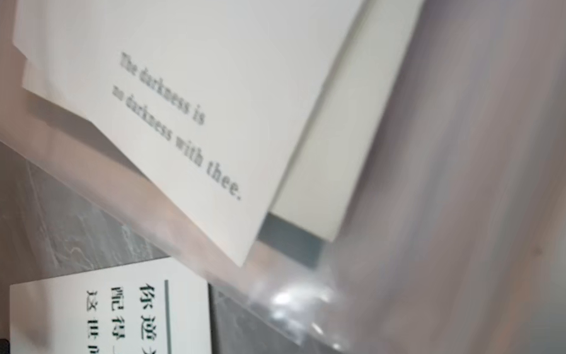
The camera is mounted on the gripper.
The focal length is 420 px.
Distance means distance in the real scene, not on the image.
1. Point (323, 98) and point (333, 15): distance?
1.3 centimeters
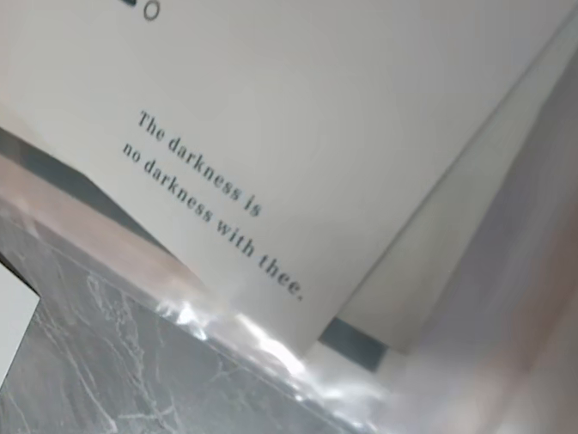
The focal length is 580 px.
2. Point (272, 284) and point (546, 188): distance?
5.0 centimeters
